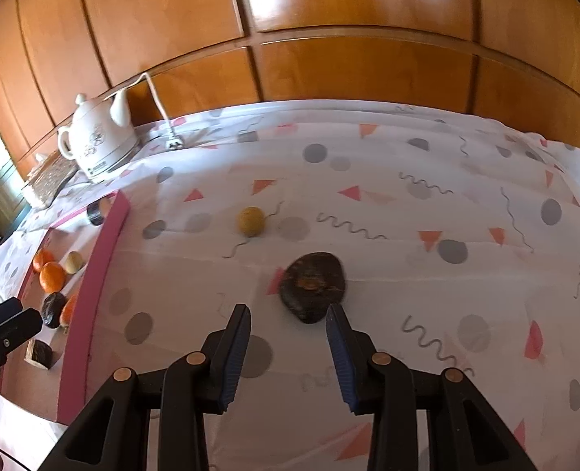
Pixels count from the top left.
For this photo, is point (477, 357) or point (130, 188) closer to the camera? point (477, 357)
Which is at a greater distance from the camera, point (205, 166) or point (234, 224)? I think point (205, 166).
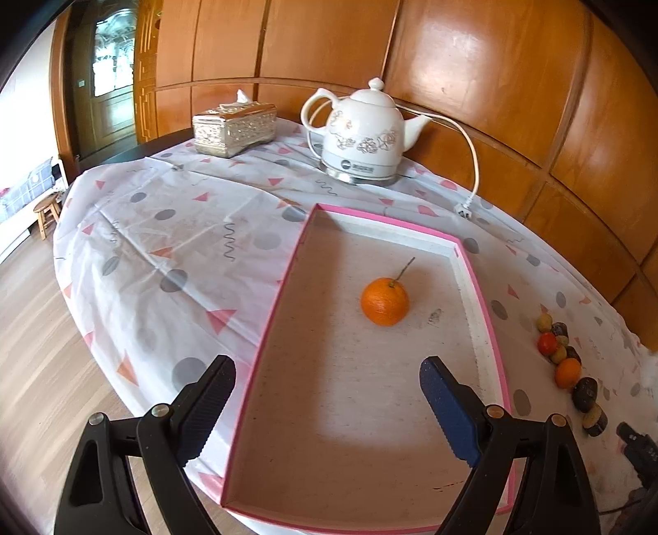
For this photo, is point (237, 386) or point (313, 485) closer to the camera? point (313, 485)
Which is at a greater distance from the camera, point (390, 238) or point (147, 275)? I think point (390, 238).
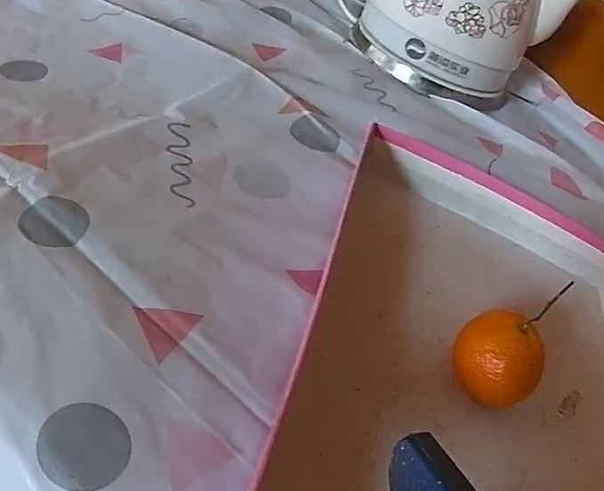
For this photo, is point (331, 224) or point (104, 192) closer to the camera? point (104, 192)
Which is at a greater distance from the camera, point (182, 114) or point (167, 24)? I think point (167, 24).
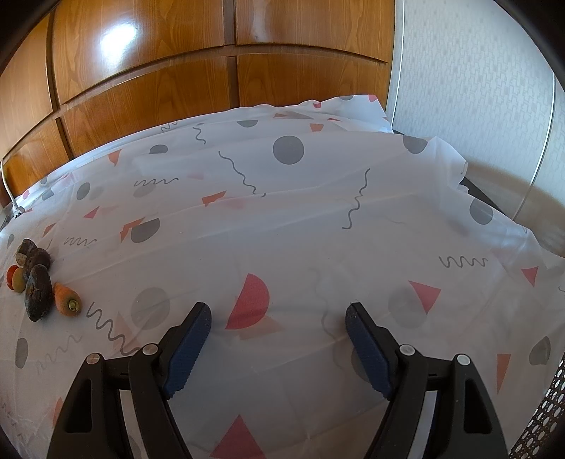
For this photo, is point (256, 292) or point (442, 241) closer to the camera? point (256, 292)
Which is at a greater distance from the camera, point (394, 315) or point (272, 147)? I think point (272, 147).
